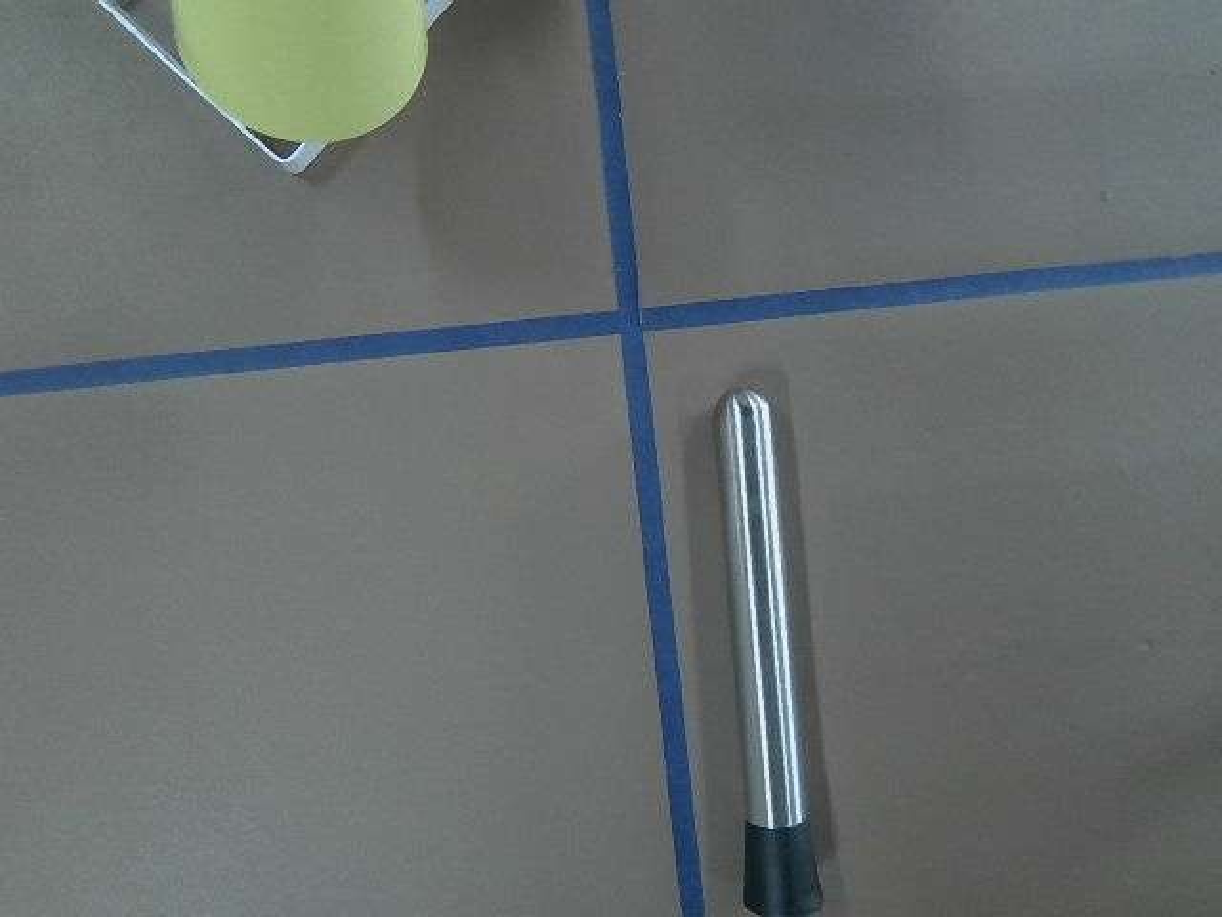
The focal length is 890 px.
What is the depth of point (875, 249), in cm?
37.2
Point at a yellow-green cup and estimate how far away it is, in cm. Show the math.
Location: (298, 67)
Opposite edges: (188, 70), (422, 70)
Apparent size = 422 - 188 = 234 px
Actual size: about 7.0 cm
Depth = focal length * actual size / apparent size = 890 * 7.0 / 234 = 26.6 cm
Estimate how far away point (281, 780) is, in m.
0.365
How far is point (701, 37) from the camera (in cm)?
36.6
